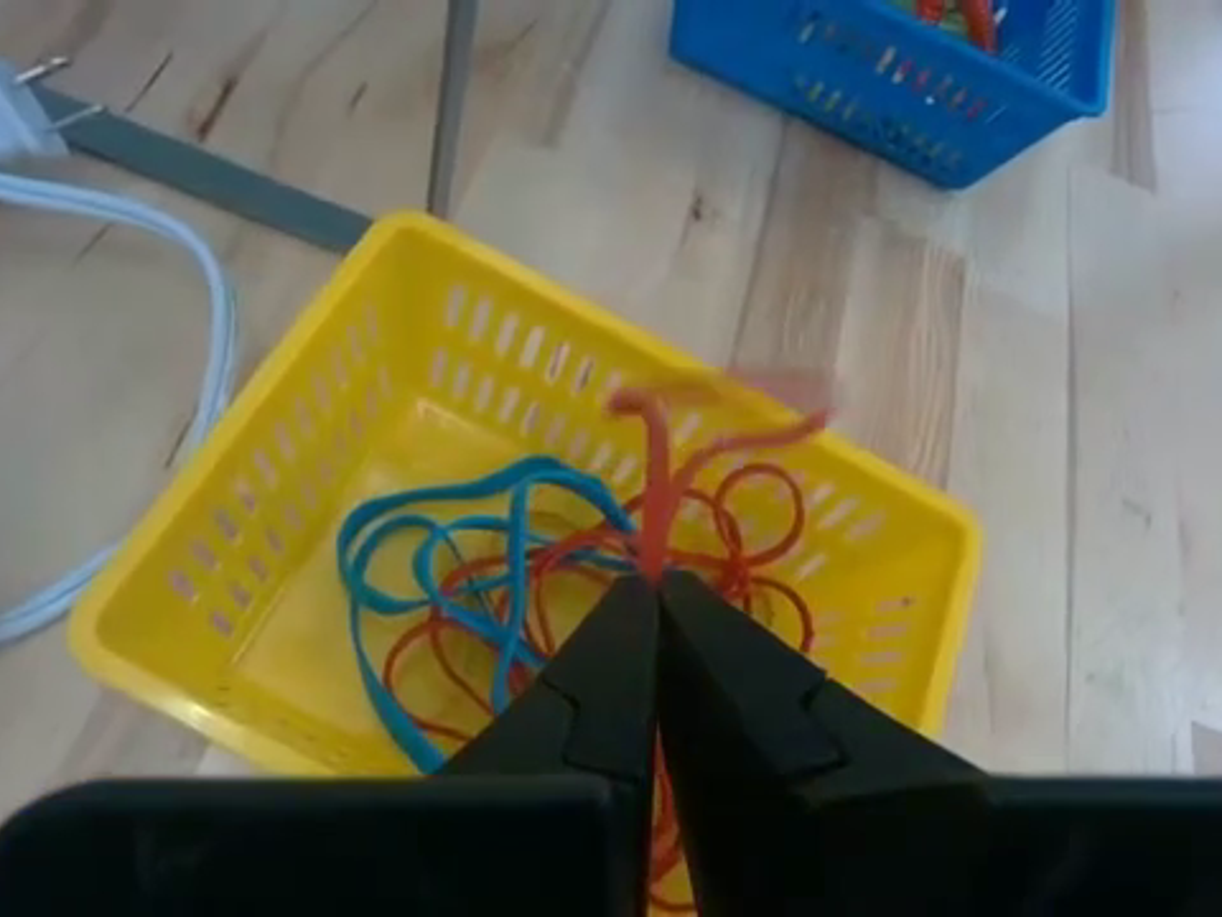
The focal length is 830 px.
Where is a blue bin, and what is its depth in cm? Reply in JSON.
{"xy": [945, 105], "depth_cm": 28.1}
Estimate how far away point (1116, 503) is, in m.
0.275
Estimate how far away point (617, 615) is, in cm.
9.0
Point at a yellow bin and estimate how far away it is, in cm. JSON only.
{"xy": [446, 368], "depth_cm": 21.2}
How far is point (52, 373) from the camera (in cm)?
20.7
